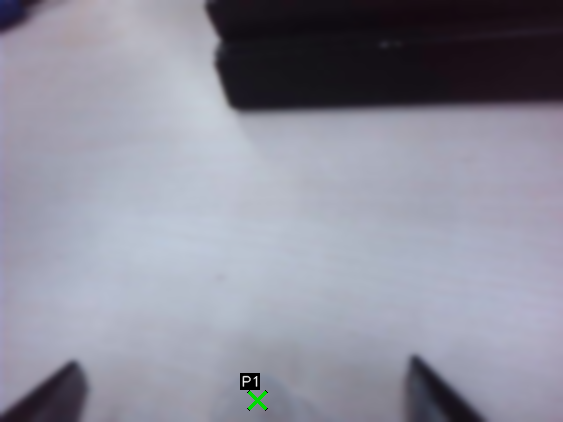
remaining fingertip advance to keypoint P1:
0.5 cm
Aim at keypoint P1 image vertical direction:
Down
